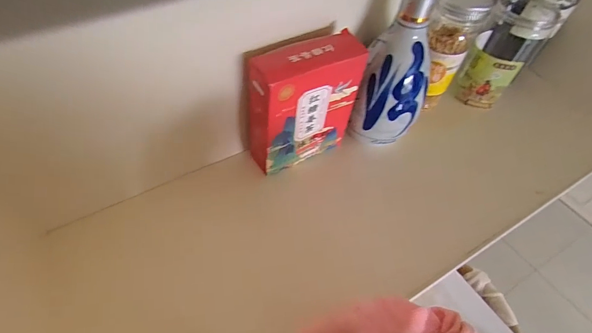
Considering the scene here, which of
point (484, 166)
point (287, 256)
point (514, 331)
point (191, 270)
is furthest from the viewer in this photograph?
point (514, 331)

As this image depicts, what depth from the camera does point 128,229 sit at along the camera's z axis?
0.387m

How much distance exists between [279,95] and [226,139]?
110 mm

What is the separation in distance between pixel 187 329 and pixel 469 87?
49.0 cm

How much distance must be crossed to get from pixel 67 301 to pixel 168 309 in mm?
111

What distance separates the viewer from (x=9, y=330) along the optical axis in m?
0.275

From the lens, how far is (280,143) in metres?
0.368

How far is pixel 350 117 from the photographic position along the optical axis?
16.41 inches

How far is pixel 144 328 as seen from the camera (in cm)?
37.4

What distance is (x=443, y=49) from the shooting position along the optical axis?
0.427 m

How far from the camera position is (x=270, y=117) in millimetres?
328

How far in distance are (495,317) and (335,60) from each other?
1.000 meters

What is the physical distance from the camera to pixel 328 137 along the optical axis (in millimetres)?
417

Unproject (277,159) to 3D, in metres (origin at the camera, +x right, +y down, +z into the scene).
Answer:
(-0.022, -0.008, 0.387)

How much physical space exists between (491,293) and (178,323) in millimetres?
1006

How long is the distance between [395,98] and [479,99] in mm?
194

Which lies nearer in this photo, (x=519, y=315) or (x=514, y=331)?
(x=514, y=331)

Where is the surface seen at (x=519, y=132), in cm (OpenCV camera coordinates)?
(42.8, -6.5, 69.5)

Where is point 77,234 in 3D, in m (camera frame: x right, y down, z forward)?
(-0.231, 0.072, 0.344)

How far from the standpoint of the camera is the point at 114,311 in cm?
35.8

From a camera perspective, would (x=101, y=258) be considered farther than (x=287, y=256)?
No

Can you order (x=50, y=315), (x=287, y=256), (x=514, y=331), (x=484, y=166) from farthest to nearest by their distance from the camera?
(x=514, y=331) > (x=484, y=166) > (x=287, y=256) > (x=50, y=315)

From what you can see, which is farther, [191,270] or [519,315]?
[519,315]
